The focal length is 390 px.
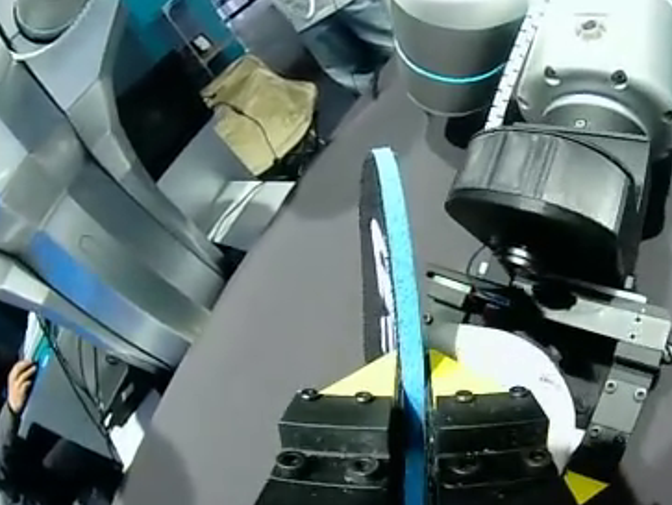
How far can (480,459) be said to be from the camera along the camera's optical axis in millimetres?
71

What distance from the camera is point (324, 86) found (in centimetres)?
182.4

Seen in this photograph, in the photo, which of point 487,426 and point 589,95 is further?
point 589,95

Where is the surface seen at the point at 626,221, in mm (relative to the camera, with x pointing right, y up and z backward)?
(95, 8, -103)

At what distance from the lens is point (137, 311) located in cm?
64.9

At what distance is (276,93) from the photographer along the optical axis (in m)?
1.849

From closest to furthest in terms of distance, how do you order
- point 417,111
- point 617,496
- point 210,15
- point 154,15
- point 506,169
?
point 506,169 → point 617,496 → point 417,111 → point 154,15 → point 210,15

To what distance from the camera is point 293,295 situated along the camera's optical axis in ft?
1.220

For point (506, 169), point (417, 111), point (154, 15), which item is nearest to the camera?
point (506, 169)

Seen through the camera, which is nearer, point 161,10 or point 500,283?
point 500,283

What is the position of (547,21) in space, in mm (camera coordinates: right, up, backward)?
(109, 124, -160)

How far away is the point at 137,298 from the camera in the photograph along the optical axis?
64.0 centimetres

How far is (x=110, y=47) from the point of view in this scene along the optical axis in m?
0.480

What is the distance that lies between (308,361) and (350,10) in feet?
4.267

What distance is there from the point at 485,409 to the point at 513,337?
69 millimetres

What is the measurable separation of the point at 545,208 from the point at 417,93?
0.813 ft

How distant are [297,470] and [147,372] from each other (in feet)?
3.104

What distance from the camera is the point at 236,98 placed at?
6.152 feet

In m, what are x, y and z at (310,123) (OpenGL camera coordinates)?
(-0.131, 0.583, -1.719)

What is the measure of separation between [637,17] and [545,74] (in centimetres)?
6.2

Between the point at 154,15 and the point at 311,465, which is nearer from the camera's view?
the point at 311,465

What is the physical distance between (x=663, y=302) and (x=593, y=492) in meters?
0.130

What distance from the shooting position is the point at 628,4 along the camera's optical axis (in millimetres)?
124
